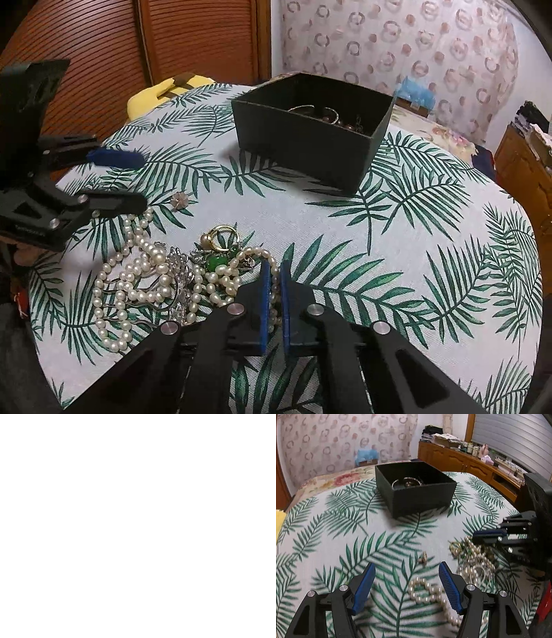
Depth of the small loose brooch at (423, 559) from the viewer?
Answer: around 152 millimetres
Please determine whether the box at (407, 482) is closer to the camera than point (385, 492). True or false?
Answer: false
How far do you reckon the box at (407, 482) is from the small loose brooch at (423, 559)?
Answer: around 178 millimetres
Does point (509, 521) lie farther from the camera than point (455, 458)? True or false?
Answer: false
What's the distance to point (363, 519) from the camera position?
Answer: around 194 millimetres
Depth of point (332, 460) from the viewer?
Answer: around 1359 millimetres
